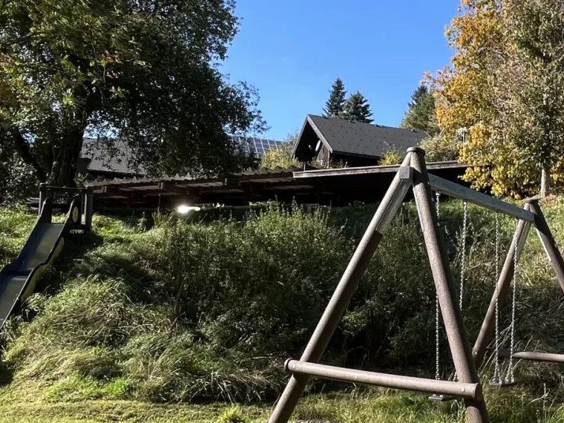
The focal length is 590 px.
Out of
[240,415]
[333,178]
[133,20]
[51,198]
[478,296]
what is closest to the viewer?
[240,415]

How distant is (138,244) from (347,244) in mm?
3868

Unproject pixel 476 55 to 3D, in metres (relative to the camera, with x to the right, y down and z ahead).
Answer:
(6.92, -5.49, 19.86)

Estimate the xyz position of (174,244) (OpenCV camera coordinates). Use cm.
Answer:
(-153, 51, 943)

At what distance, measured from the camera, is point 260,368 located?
7304mm

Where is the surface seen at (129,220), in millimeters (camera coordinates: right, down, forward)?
(-4009, 271, 17373)

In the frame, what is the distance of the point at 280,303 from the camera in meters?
8.20

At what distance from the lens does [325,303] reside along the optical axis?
8.35 m

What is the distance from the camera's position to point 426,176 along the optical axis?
3.98m

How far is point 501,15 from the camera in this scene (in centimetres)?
1873

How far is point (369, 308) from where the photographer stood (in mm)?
7839

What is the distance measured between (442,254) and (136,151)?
18539mm

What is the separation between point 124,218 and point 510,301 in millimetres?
12692

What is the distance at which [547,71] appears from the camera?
15.2 meters

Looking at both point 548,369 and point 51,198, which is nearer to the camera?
point 548,369

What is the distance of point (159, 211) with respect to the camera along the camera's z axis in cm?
1358

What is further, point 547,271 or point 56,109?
point 56,109

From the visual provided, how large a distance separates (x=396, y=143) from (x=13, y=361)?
30.8 metres

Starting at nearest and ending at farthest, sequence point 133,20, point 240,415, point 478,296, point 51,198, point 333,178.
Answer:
point 240,415 < point 478,296 < point 51,198 < point 133,20 < point 333,178

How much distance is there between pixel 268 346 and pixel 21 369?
278cm

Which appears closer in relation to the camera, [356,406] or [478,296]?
[356,406]

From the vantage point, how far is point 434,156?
28265 mm

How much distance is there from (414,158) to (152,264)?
658 cm
